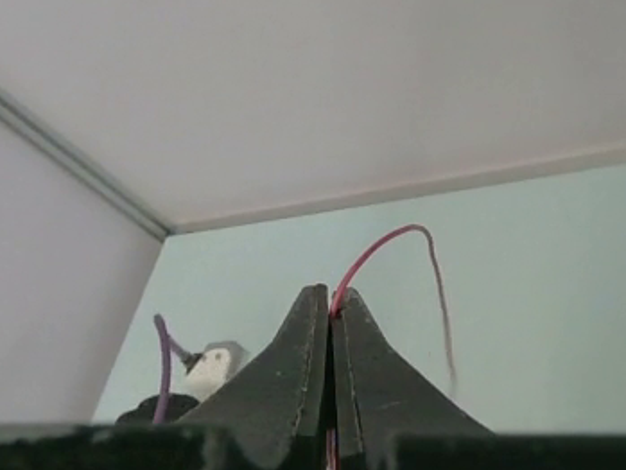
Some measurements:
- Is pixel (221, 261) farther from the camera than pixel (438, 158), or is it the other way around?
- pixel (221, 261)
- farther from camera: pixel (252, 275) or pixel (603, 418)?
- pixel (252, 275)
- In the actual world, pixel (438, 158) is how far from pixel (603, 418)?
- 0.377 m
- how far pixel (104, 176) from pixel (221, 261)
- 0.239 m
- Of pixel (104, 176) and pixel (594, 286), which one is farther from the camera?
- pixel (104, 176)
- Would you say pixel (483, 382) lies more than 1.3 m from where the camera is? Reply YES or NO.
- NO
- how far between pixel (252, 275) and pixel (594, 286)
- 0.489 m
